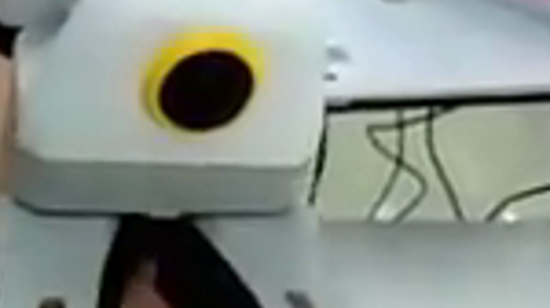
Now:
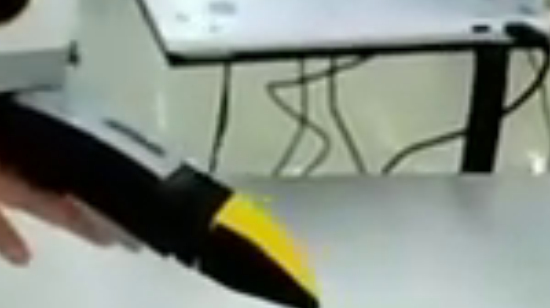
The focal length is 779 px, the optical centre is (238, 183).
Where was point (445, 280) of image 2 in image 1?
out of view
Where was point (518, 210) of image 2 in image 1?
out of view
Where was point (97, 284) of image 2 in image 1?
out of view
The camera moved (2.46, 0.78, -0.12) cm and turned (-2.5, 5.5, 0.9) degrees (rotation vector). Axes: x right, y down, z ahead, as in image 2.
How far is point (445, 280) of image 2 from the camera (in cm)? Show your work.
Same point in image 1: out of view, so can't triangulate
Estimated depth: about 46.4 cm
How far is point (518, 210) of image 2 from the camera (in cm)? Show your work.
Same point in image 1: out of view, so can't triangulate
Estimated depth: about 57.2 cm
